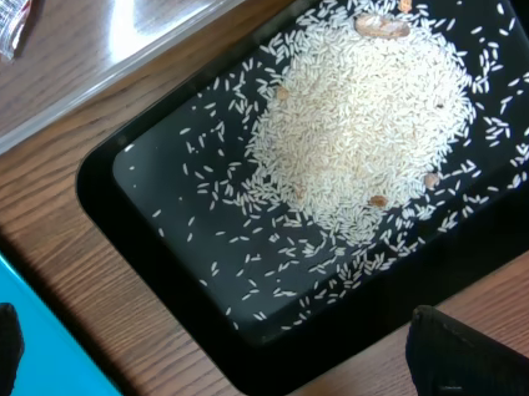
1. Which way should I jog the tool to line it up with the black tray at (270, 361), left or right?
right
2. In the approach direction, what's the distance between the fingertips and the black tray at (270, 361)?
roughly 12.4 centimetres
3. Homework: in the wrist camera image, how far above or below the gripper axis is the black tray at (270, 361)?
15.3 centimetres down
